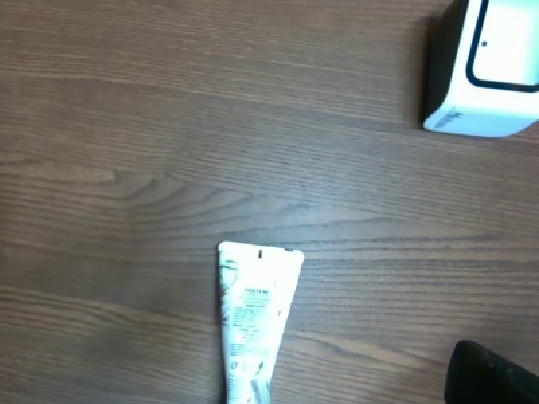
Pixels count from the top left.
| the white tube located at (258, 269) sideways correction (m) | right 0.04 |
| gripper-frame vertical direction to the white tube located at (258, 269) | down |
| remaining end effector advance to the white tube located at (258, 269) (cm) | 26 |
